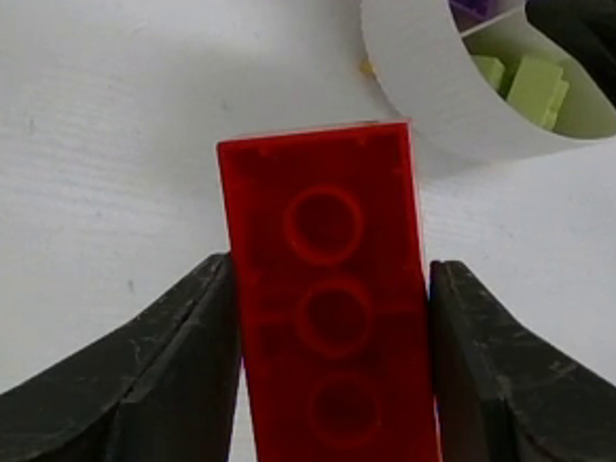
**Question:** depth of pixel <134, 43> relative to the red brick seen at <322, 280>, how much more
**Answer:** Subtracting the depth of the red brick seen at <322, 280> from that of pixel <134, 43> gives 239 millimetres.

